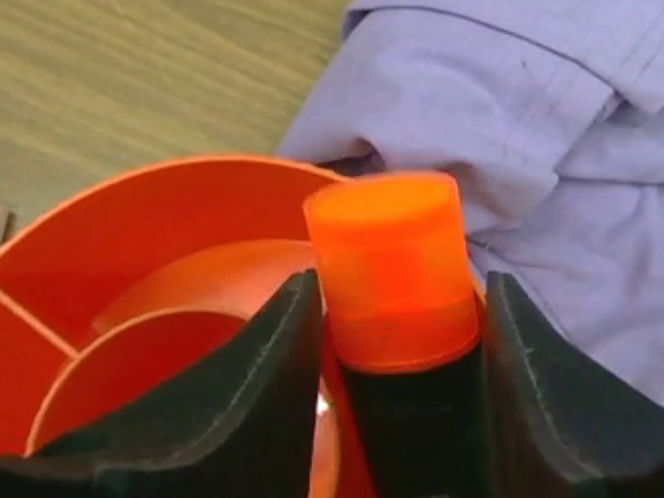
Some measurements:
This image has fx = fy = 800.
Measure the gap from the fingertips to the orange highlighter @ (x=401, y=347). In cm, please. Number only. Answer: 1.5
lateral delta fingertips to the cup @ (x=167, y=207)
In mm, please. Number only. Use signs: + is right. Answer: -66
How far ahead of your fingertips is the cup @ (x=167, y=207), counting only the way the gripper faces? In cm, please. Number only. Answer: 5.2
